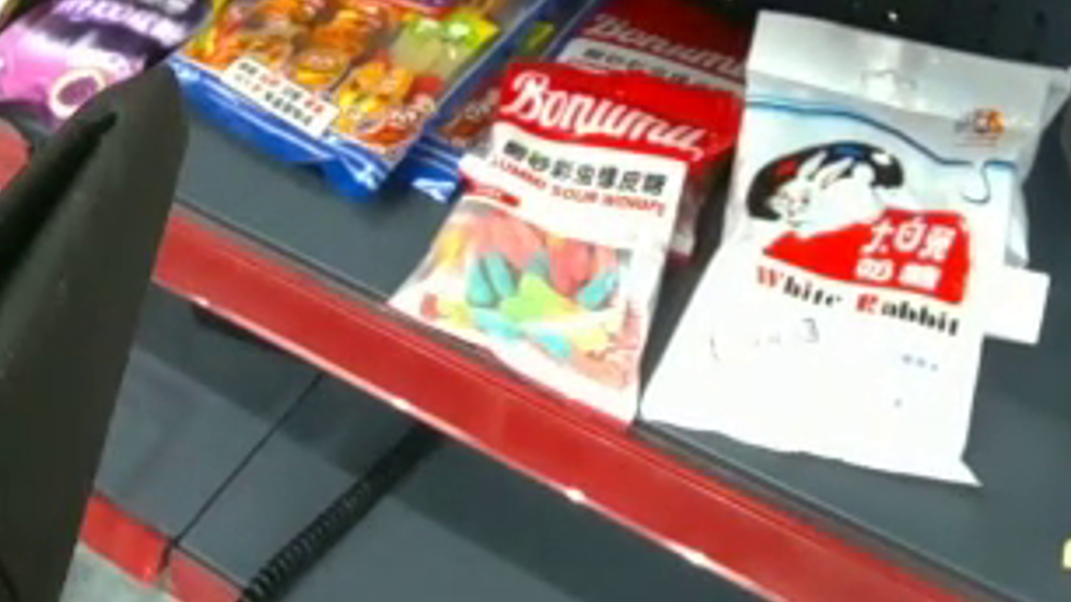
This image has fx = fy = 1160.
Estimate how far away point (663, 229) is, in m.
0.541
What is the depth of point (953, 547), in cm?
47.0
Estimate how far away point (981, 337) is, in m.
0.506
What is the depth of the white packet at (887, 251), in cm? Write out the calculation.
Actual size ≈ 12.3 cm
Edge pixels: (726, 214), (999, 278)
Size in the image = √((999 − 726)² + (278 − 214)²) = 280 px
Distance = focal length × actual size / size in the image = 1160 × 12.3 / 280 = 51.0 cm
